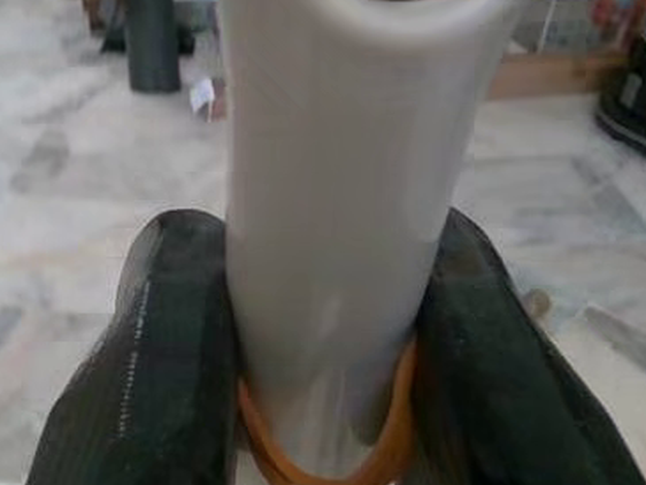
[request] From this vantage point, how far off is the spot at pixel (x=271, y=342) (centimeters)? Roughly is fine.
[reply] 7 centimeters.
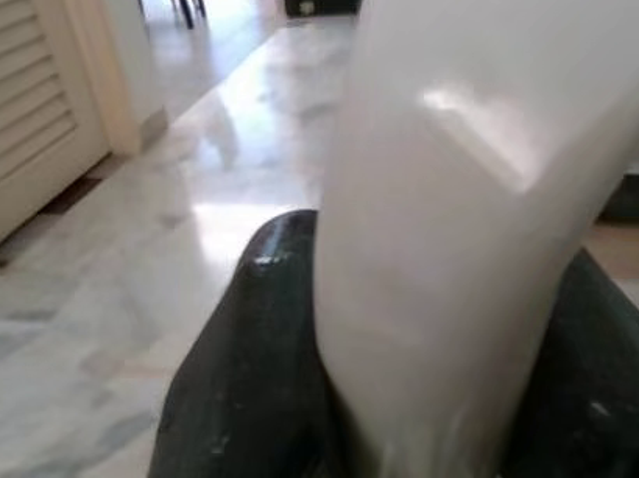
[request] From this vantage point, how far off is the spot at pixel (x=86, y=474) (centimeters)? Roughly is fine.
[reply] 104 centimeters.
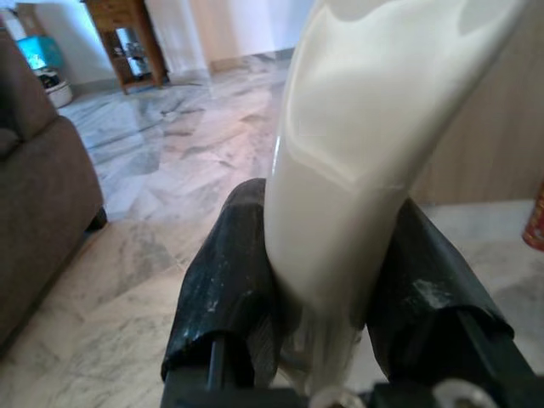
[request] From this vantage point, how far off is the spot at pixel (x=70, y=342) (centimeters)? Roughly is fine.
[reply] 100 centimeters.
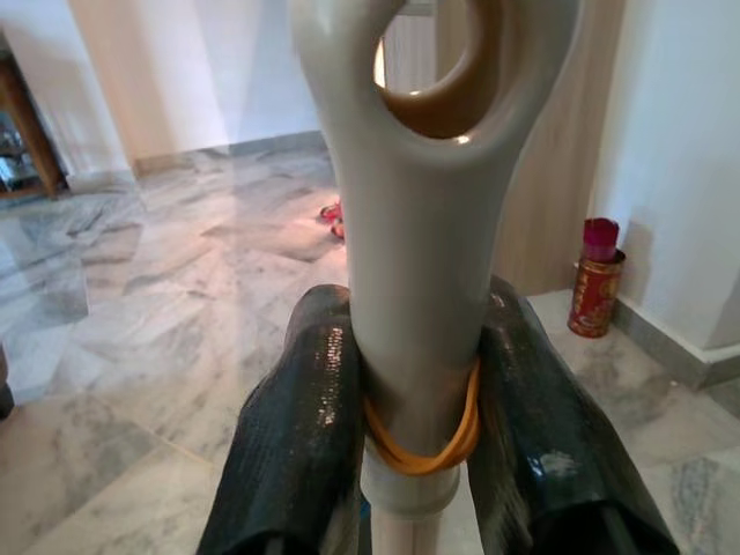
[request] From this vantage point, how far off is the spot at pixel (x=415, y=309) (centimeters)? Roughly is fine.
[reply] 6 centimeters.
